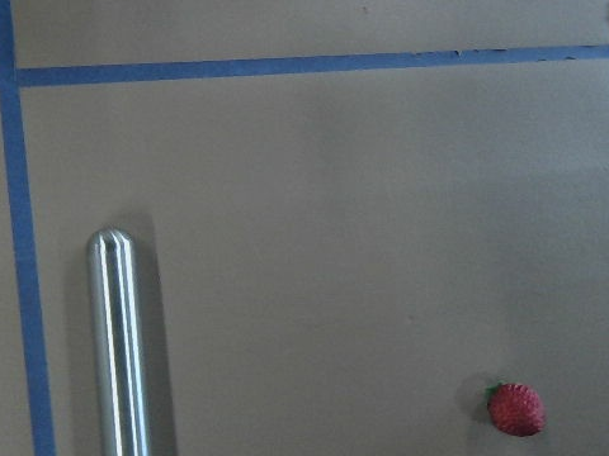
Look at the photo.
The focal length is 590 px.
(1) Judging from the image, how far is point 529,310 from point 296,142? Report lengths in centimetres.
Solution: 18.7 centimetres.
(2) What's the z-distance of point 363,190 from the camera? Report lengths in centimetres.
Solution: 35.4 centimetres.
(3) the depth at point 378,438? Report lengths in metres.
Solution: 0.349 metres.
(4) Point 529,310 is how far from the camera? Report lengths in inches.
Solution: 15.2 inches.
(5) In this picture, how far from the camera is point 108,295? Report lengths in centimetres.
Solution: 30.0 centimetres.
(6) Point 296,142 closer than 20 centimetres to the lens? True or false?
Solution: False.
